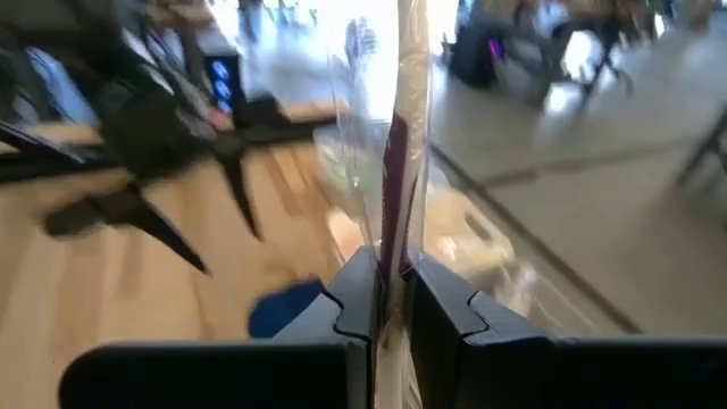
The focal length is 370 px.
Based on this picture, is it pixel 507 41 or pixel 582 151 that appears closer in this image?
pixel 582 151

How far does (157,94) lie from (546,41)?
3468 millimetres

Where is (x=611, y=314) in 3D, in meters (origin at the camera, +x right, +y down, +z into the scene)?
(1.048, 0.473, 1.532)

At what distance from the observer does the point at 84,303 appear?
0.41m

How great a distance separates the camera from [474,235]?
1.605ft

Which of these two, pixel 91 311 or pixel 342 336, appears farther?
pixel 91 311

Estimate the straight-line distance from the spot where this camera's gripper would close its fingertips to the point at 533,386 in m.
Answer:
0.07

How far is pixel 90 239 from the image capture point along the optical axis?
0.48m

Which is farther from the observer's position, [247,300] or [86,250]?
[86,250]

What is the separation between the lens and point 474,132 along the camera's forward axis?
2.72 meters

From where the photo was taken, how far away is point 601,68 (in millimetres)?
3167

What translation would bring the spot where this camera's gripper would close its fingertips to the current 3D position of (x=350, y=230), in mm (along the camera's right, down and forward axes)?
(-24, 17, 349)

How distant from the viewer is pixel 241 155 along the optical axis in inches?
11.44

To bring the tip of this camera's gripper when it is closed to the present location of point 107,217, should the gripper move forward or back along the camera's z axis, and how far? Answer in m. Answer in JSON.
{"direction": "forward", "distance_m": 0.146}

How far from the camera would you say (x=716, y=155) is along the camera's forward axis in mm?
2347

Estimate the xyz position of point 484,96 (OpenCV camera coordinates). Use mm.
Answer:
(1107, -947, 3319)

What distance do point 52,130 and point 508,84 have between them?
345.5 cm

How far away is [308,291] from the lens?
451mm

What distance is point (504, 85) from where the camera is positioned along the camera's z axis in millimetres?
3400

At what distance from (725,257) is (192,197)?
250.7 cm

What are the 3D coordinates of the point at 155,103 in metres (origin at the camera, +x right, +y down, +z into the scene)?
(-0.142, -0.067, 0.252)

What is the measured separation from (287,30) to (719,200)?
400.0cm

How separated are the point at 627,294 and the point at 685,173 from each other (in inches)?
52.78

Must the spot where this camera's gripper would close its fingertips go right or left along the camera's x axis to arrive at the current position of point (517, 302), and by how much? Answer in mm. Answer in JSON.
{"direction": "right", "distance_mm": 150}

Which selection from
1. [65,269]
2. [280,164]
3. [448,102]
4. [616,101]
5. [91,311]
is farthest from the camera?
[616,101]

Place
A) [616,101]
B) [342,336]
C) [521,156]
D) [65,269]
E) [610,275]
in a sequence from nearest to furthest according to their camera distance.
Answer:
[342,336], [65,269], [610,275], [521,156], [616,101]

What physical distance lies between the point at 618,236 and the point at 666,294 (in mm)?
368
